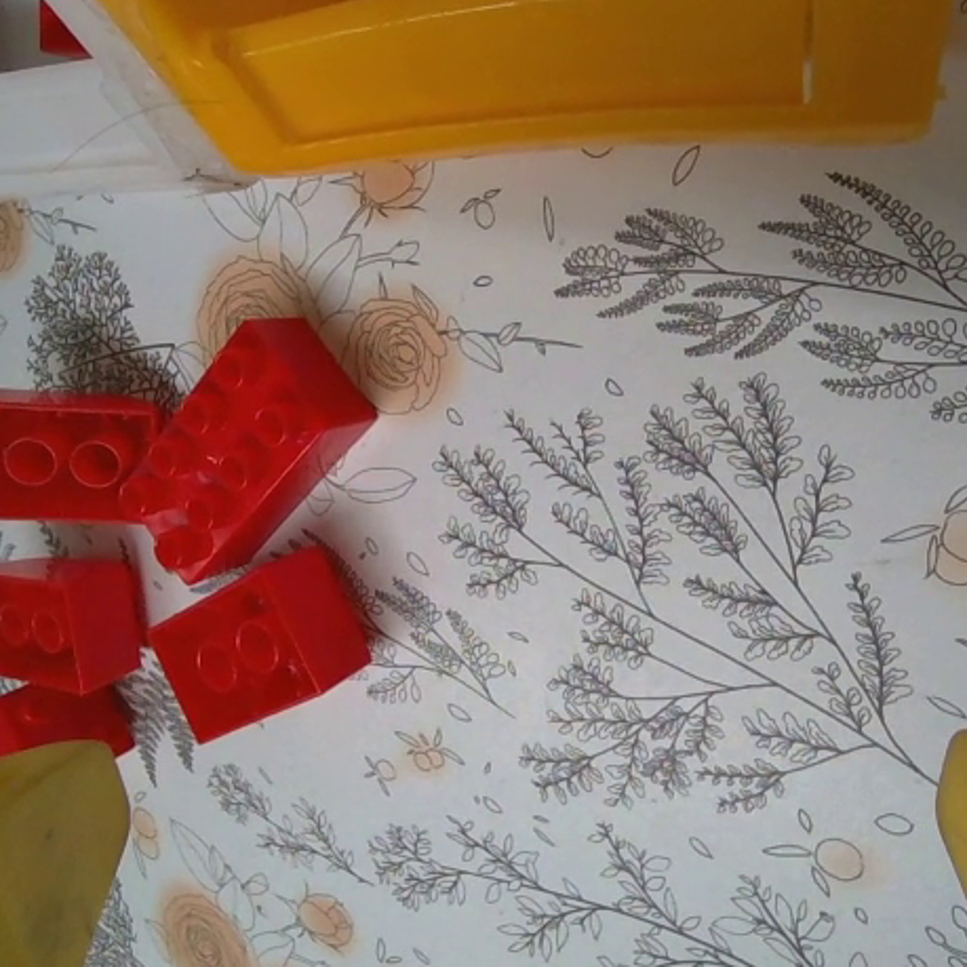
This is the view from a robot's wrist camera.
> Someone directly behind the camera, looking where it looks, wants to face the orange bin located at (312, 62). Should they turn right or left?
left
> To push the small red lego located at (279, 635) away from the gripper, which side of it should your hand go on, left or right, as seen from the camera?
right
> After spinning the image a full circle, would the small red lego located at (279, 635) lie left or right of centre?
left
